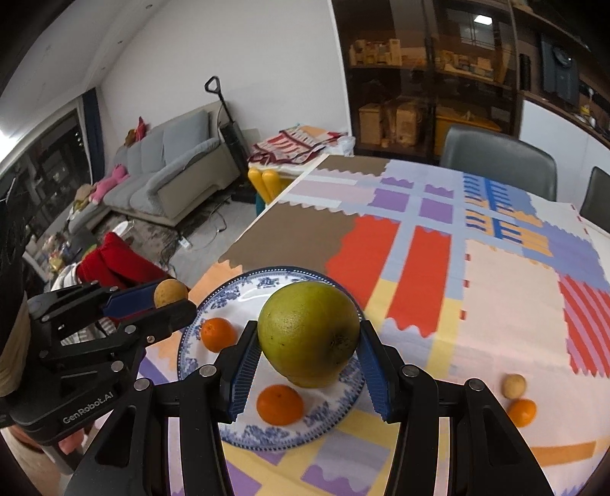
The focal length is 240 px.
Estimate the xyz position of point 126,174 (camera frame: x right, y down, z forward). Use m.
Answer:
(-2.810, -1.362, 2.632)

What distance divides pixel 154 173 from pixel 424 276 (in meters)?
2.860

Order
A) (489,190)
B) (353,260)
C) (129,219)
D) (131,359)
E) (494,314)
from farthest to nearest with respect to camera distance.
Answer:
(129,219), (489,190), (353,260), (494,314), (131,359)

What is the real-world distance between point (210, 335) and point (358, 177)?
0.417 metres

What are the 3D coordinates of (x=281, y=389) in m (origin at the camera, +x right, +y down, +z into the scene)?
(-0.023, 0.109, 0.181)

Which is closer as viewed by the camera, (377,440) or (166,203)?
(377,440)

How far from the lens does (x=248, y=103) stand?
1.513 meters

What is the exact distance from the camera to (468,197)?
37.5 cm

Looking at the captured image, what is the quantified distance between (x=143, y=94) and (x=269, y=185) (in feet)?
8.427

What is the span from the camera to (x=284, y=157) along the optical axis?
1.182m

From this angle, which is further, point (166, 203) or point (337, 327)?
point (166, 203)

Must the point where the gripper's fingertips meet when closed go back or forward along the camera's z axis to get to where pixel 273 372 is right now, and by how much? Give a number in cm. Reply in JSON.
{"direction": "forward", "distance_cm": 9.2}

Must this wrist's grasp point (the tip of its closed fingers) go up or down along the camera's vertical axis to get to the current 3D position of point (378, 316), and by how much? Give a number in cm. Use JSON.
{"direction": "down", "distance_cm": 2.3}

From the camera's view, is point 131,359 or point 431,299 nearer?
point 131,359

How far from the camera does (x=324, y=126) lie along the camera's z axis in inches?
56.56

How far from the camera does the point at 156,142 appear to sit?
2.016 meters

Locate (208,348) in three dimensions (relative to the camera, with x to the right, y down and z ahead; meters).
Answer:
(-0.111, 0.095, 0.232)

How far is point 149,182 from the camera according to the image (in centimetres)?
128.6

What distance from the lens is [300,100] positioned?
1352mm

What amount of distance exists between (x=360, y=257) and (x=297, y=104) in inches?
60.74

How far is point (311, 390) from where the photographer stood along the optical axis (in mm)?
200

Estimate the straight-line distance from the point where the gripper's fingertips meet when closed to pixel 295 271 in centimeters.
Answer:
17.0

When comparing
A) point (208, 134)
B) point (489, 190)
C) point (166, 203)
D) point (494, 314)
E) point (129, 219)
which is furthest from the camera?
point (129, 219)

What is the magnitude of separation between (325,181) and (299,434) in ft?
1.487

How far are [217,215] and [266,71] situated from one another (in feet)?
4.104

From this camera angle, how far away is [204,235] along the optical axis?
1.715 metres

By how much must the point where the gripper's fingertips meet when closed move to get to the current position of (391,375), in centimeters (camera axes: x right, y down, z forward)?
(2.8, 0.3, -5.7)
